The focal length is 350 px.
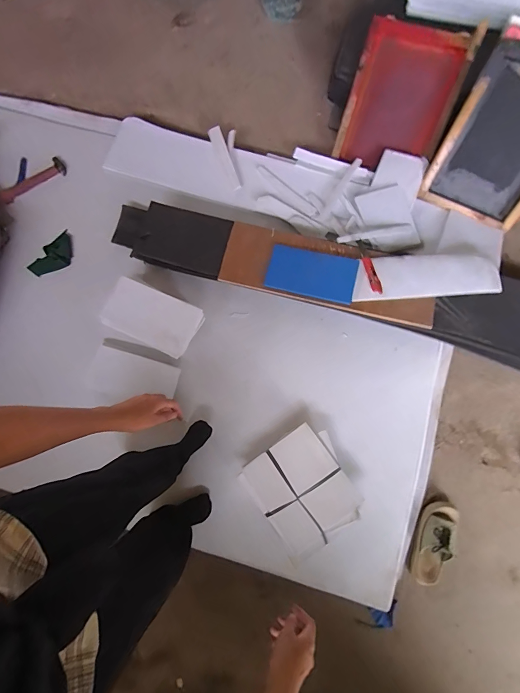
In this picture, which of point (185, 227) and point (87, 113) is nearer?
point (185, 227)

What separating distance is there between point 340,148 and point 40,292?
1243mm

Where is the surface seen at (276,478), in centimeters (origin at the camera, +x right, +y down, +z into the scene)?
(5.0, 39.3, 102.8)

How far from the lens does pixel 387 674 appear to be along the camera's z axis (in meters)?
1.098

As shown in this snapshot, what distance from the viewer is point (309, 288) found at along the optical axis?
1.154 m

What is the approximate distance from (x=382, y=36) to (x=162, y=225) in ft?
3.265

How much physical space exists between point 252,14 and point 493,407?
6.222 feet

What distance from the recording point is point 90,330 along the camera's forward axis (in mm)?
1193

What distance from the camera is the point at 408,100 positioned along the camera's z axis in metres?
1.260

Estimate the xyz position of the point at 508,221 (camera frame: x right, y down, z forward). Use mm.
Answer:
(893, -452, 1244)

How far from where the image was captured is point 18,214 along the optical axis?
130.9 centimetres

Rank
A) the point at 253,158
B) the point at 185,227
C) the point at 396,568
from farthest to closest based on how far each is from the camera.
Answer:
the point at 253,158, the point at 185,227, the point at 396,568

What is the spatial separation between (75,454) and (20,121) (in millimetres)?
1340

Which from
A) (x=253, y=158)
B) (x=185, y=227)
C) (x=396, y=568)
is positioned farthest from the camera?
(x=253, y=158)

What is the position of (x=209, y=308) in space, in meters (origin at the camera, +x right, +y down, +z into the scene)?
(-0.173, -0.130, 1.189)

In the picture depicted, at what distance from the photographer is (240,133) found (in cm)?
142.3

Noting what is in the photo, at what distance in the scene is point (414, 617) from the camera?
3.747 ft

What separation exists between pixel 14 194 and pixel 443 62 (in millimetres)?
1622

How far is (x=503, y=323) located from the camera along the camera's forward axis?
44.22 inches

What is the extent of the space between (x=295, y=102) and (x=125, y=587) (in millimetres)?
1777

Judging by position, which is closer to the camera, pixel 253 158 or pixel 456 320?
pixel 456 320

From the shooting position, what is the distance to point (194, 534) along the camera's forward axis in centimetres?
106.1
